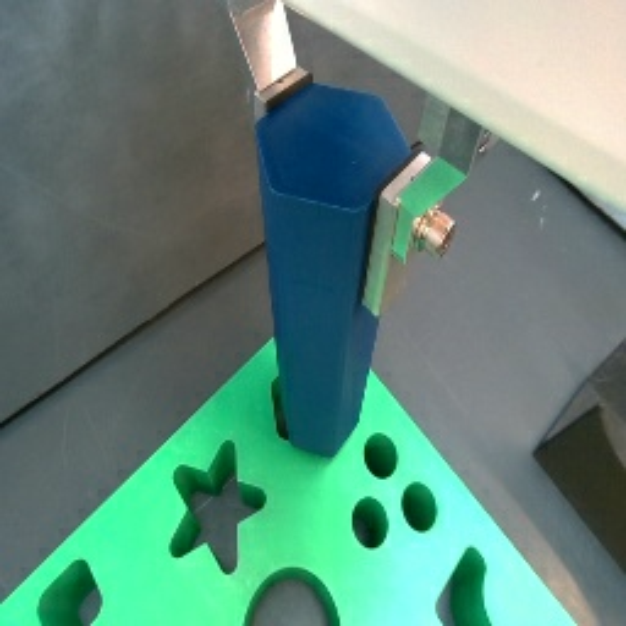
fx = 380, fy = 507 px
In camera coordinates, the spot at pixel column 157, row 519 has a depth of 0.217 metres.
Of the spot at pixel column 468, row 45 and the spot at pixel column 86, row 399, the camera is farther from the spot at pixel column 86, row 399.
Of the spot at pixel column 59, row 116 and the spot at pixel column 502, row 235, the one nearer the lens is the spot at pixel column 59, row 116.
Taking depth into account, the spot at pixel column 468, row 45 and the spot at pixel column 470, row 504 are 0.214 metres apart.
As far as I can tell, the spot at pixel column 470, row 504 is 0.231 metres from the camera.
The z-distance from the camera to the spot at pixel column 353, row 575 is 0.212 metres.
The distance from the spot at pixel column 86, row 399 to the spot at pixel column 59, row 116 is 0.156 metres.
